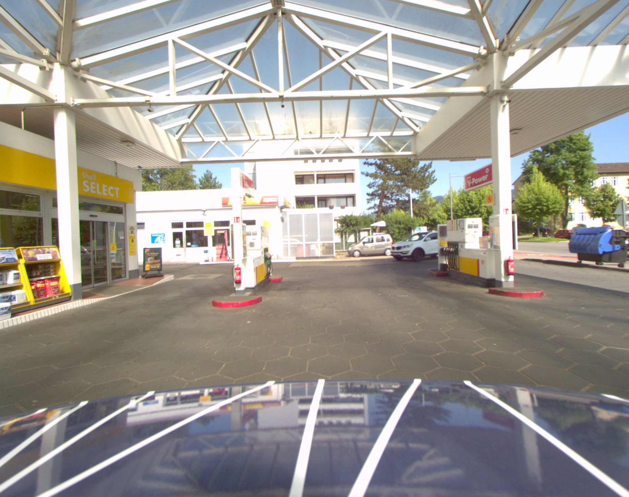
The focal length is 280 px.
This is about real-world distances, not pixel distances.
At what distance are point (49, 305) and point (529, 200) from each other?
139 ft

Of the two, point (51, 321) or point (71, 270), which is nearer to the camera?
point (51, 321)

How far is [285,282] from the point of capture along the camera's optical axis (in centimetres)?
1085

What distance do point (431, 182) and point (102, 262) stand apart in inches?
1165

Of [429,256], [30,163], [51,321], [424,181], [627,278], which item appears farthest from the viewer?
[424,181]

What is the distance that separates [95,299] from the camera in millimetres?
8466

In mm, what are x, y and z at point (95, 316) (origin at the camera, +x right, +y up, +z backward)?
(-5070, -1565, -6830)

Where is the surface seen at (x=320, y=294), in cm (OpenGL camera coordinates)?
(20, -132, -816)

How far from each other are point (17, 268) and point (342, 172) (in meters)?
27.9

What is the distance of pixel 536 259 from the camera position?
15.4 m

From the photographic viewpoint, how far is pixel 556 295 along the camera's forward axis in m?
7.08

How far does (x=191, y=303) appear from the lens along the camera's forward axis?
7.70m

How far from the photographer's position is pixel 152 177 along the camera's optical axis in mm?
46501

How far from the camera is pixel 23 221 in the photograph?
7086mm

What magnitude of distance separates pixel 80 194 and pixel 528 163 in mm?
70510

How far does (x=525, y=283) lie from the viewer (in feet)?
28.4

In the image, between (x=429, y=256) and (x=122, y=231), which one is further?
(x=429, y=256)

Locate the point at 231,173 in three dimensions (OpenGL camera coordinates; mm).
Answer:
(-2015, 1845, -6976)

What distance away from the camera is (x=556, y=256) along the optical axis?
17.6 metres

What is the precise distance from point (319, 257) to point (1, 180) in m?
15.3

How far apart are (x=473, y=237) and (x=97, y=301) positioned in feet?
36.2

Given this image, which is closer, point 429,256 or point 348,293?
point 348,293

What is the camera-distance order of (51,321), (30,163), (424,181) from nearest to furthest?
(51,321) → (30,163) → (424,181)
